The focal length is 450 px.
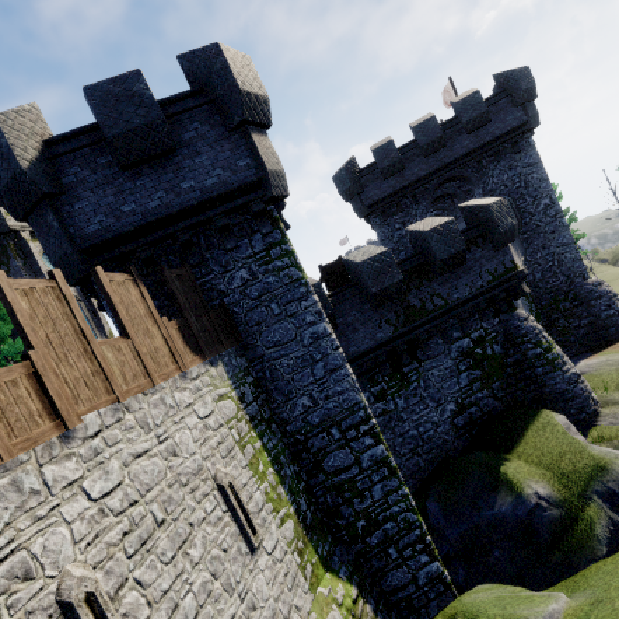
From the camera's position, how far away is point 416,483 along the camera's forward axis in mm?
17628

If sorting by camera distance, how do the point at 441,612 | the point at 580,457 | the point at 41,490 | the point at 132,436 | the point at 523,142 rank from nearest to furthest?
the point at 41,490 < the point at 132,436 < the point at 441,612 < the point at 580,457 < the point at 523,142

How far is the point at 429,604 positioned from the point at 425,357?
904cm

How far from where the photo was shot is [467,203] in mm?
19499

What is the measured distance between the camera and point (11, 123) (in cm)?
991

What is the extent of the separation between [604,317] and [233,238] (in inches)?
908

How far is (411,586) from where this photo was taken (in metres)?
11.8

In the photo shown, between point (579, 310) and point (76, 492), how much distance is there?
27864 millimetres

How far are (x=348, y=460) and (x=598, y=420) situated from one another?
12.1 meters

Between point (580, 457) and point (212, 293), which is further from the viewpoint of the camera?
point (580, 457)

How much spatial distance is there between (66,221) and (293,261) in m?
5.42

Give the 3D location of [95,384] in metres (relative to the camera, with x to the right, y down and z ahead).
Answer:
(-3.10, 1.10, 6.35)

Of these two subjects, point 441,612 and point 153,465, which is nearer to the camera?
point 153,465

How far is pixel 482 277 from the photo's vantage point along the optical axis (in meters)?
18.7

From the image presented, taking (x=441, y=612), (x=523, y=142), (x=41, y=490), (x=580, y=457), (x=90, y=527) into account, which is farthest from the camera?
(x=523, y=142)

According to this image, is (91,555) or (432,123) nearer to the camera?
(91,555)

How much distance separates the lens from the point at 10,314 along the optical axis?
566 cm

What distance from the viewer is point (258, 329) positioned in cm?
1155

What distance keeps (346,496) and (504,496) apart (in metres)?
6.04

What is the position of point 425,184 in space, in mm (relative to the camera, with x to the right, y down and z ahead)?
(6862, -7360, 27779)

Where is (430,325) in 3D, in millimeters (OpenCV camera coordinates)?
(4815, 706, 18035)

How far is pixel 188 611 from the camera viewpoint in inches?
234

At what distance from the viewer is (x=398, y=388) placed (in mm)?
17875
